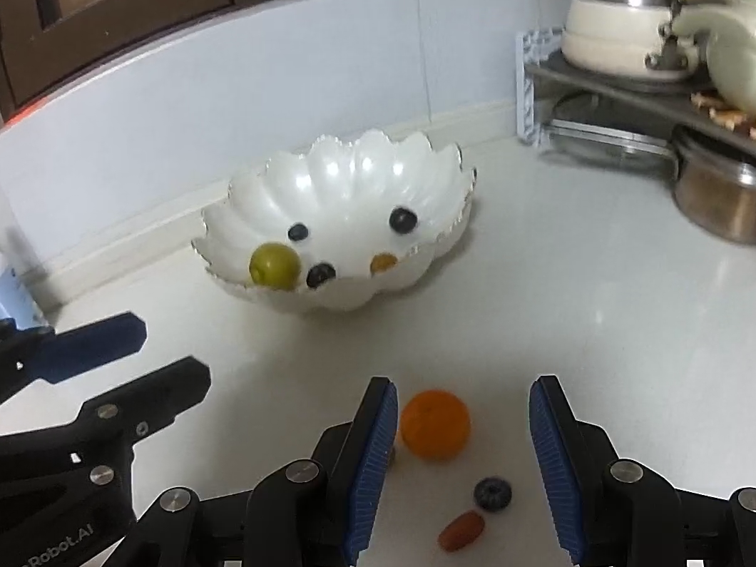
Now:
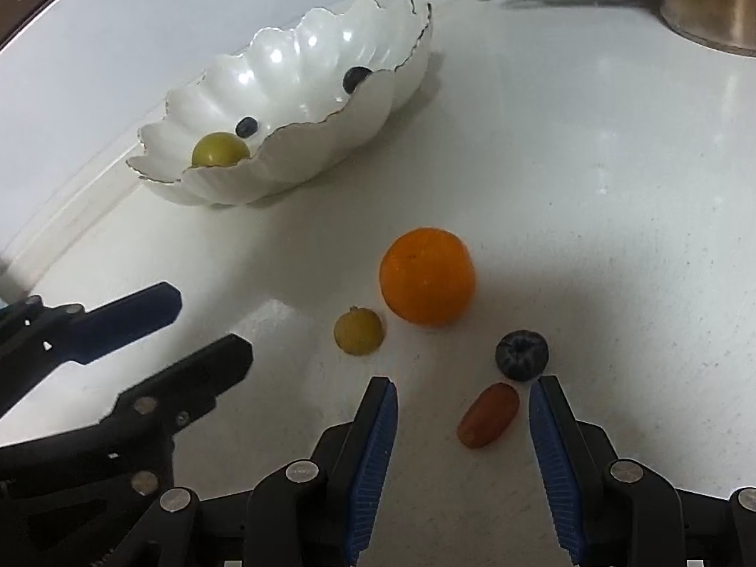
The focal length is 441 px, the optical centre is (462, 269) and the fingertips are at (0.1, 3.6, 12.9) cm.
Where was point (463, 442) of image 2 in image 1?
[441, 545]
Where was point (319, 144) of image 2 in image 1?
[367, 289]
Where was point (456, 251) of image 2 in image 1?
[459, 410]
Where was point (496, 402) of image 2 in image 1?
[469, 524]
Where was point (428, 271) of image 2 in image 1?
[436, 423]
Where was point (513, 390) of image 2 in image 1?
[483, 520]
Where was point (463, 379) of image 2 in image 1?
[448, 501]
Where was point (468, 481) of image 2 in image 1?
out of view
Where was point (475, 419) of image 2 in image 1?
[452, 532]
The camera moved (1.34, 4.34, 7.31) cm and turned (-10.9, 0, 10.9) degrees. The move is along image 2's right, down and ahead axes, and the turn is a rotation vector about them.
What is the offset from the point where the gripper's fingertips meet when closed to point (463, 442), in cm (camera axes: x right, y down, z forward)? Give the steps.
Match in image 1: (441, 545)
Lens distortion: too large to triangulate
Depth ≈ 16.5 cm
Right of the camera ≈ 0.0 cm
Down from the camera ≈ 6.8 cm
Offset = (right, down, depth) - fingertips = (0.0, 6.8, 16.5) - (0.1, 3.6, 12.9) = (-0.1, 3.2, 3.6) cm
If I closed now, would that point be between the fingertips? no
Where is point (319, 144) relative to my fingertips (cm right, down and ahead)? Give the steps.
Match in image 1: (367, 289)
Lens distortion: too large to triangulate
Depth ≈ 25.3 cm
Right of the camera ≈ -8.8 cm
Down from the camera ≈ -7.7 cm
Offset = (right, down, depth) - fingertips = (-8.8, -7.7, 25.3) - (0.1, 3.6, 12.9) = (-8.9, -11.3, 12.4) cm
If I closed now, would that point be between the fingertips? no
